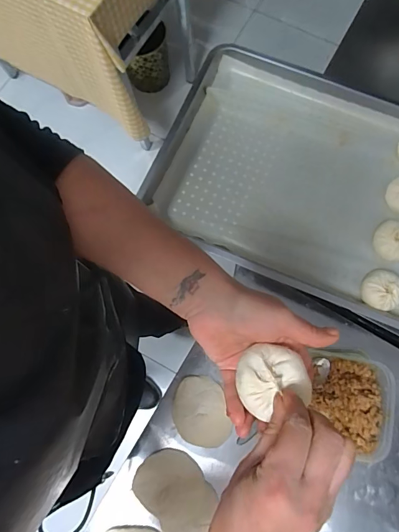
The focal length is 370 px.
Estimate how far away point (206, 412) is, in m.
0.569
